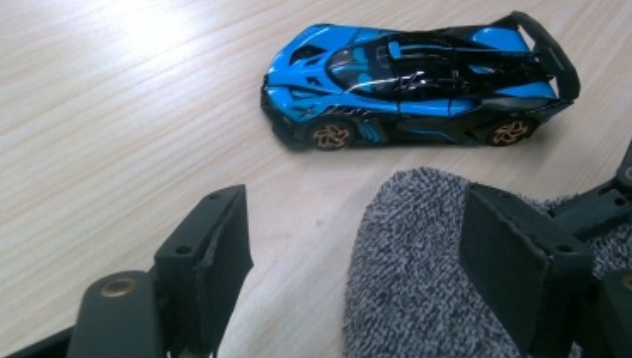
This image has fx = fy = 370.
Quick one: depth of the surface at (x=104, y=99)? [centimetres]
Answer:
The estimated depth of the surface at (x=104, y=99) from the camera is 19 centimetres.
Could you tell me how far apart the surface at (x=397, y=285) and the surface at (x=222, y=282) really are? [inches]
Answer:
The distance separating the surface at (x=397, y=285) and the surface at (x=222, y=282) is roughly 2 inches.
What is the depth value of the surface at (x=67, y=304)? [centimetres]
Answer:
The z-distance from the camera to the surface at (x=67, y=304) is 14 centimetres.
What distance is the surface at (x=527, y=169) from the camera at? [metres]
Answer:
The camera is separated from the surface at (x=527, y=169) by 0.18 metres.
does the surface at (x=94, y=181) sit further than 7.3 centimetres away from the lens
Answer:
yes
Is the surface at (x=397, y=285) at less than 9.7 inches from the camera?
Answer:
yes
